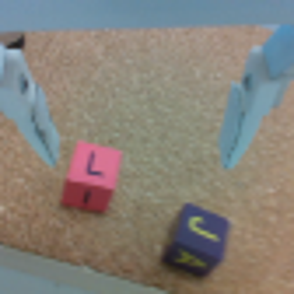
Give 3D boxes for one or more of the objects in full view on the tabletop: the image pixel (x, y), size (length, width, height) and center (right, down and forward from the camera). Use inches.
purple letter cube: [197, 246]; [1.4, 1.3, 1.4]; [1.3, 2.7, 10.5] in
pink letter cube: [92, 176]; [2.1, 1.5, 1.4]; [-1.6, 0.7, 11.1] in

